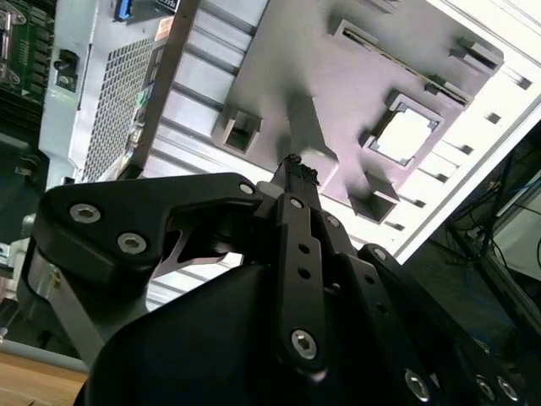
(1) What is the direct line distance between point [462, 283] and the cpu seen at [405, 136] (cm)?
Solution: 157.5 centimeters
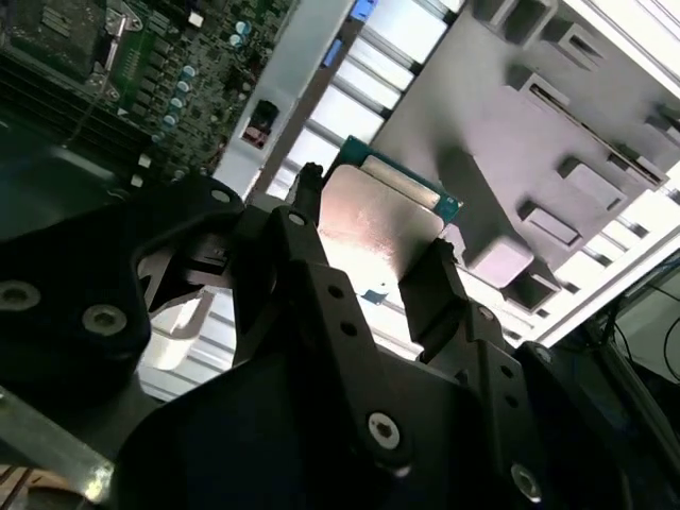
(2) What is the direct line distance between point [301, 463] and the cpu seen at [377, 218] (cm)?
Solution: 9.2 centimeters
